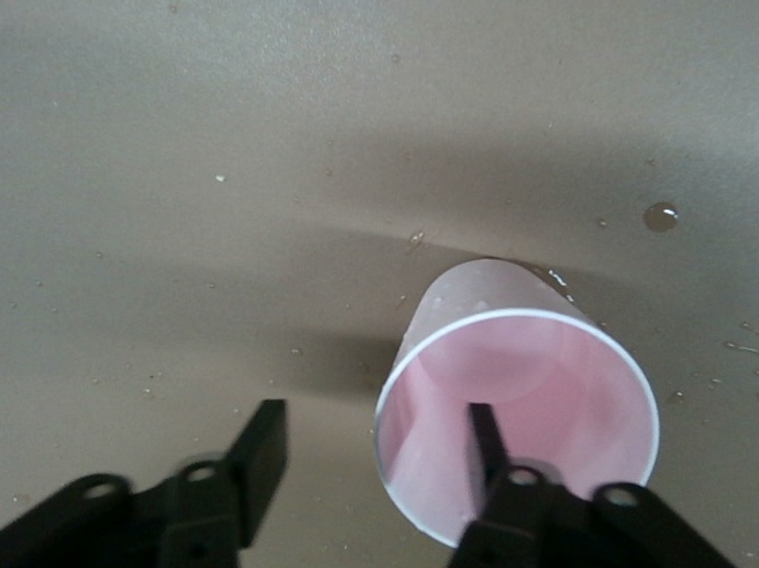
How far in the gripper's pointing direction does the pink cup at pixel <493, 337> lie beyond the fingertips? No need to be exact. 5 centimeters
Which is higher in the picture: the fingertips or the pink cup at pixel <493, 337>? the pink cup at pixel <493, 337>
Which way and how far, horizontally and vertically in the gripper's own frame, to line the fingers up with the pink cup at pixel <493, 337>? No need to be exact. right: 5 centimeters / up: 2 centimeters
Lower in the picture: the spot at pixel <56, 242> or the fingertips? the fingertips
